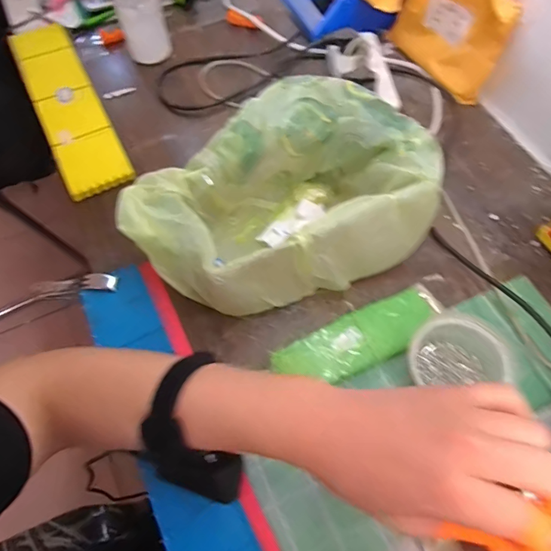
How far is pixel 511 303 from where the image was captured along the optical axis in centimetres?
49.0

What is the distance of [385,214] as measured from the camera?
17.03 inches

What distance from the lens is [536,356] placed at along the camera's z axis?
45.0 cm

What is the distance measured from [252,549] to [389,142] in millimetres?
406

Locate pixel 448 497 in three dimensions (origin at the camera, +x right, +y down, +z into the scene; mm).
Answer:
(88, 113, 218)

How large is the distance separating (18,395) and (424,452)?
0.890ft

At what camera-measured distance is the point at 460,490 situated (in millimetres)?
218

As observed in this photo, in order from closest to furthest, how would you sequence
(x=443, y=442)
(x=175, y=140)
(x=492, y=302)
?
(x=443, y=442)
(x=492, y=302)
(x=175, y=140)

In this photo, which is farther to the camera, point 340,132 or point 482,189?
point 482,189

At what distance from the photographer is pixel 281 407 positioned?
0.275 metres

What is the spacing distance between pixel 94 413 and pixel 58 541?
0.230 meters

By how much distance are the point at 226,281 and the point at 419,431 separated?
24.0 cm

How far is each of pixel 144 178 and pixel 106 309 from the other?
149 mm

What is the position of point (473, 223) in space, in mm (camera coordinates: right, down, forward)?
(249, -66, 540)

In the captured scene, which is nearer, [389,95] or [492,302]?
[492,302]

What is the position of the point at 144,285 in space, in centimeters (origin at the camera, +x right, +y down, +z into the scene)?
(-14.8, 1.2, 48.5)

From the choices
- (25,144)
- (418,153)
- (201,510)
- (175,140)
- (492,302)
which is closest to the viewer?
(201,510)

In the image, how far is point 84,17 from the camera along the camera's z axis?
0.748 metres

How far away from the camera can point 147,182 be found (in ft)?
1.461

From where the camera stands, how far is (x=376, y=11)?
647 mm

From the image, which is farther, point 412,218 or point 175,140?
point 175,140

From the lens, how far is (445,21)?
0.611 metres

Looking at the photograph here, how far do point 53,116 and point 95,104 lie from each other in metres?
0.064
